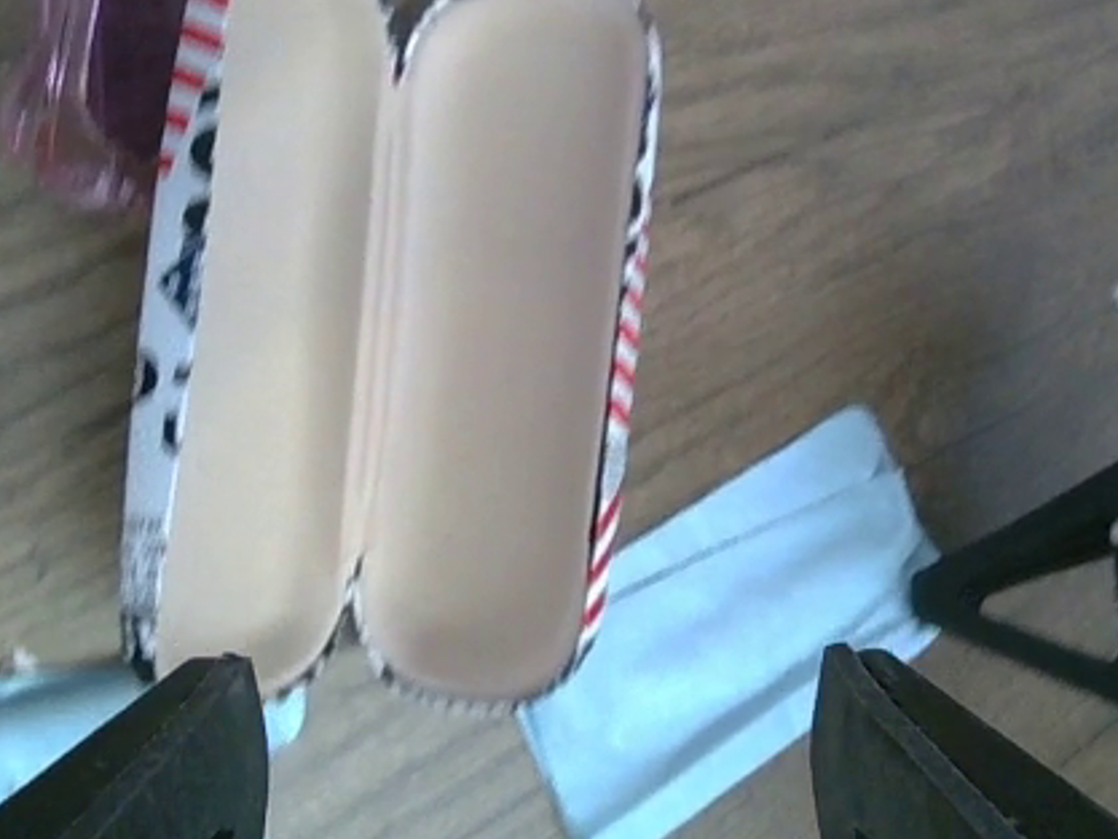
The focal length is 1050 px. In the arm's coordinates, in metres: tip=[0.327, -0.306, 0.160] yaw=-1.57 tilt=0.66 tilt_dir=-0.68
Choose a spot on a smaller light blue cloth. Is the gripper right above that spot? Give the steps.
Smaller light blue cloth: at (800, 553)
Spot straight below the gripper: (239, 535)
Error right in the image ~ 0.156 m
Error up in the image ~ -0.015 m
Image right, in the arm's axes = (cos(yaw), sin(yaw)) = (cos(-1.57), sin(-1.57)) = (0.001, -1.000)
Image up, in the arm's axes = (-sin(yaw), cos(yaw)) = (1.000, 0.001)
Move = error right * image right + error up * image up = 0.156 * (0.001, -1.000) + (-0.015) * (1.000, 0.001) = (-0.015, -0.156) m
Target = tip + move = (0.327, -0.306) + (-0.015, -0.156) = (0.312, -0.462) m
Distance to move = sqrt((-0.015)**2 + (-0.156)**2) = 0.157 m
Lined up (within 0.02 m)? 0.157 >= 0.02, so no
